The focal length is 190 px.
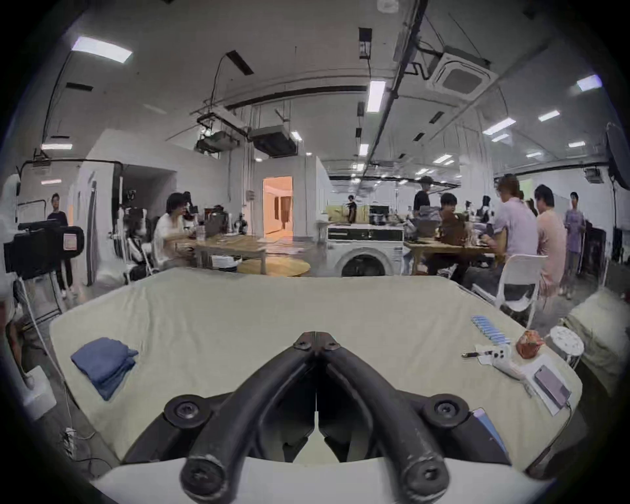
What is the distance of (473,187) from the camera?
4.34 m

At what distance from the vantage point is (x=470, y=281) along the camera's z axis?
1158 millimetres

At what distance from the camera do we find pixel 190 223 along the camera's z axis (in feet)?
10.62

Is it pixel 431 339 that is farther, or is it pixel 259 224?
pixel 259 224

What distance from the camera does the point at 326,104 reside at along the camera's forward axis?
17.749ft

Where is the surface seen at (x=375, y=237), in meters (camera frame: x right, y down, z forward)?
(0.446, -0.112, 1.318)

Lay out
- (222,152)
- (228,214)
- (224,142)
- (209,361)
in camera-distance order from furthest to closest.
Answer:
(222,152), (224,142), (228,214), (209,361)

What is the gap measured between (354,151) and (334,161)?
1.09 m

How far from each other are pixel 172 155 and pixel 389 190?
8110 mm

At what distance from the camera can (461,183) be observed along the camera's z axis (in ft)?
15.90

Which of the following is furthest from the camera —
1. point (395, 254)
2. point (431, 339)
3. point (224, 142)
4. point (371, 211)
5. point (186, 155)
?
point (371, 211)

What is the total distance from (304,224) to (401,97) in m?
5.68

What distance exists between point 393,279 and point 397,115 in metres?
7.67

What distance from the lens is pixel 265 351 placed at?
0.45m

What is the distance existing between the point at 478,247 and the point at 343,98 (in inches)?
259.21

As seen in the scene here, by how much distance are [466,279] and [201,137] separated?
6850 millimetres

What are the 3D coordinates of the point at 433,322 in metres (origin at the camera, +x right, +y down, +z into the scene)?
(0.418, 0.247, 0.541)

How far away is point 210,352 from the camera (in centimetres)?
40.8

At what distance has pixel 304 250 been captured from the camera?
5217mm

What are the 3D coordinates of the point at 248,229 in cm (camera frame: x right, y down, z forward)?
(-228.9, -79.6, 614.4)

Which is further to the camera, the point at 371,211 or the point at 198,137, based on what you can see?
the point at 371,211

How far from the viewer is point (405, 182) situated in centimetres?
747.9

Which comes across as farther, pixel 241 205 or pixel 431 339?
pixel 241 205
